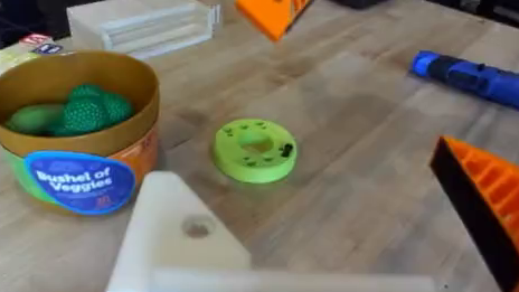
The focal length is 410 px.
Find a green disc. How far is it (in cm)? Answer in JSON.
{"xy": [255, 146], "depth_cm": 44.0}
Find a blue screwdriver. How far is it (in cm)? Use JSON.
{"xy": [518, 91], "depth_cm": 54.4}
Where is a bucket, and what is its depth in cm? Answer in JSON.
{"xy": [81, 171], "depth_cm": 30.8}
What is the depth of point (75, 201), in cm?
33.0
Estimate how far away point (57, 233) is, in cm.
34.2
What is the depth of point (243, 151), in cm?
41.5
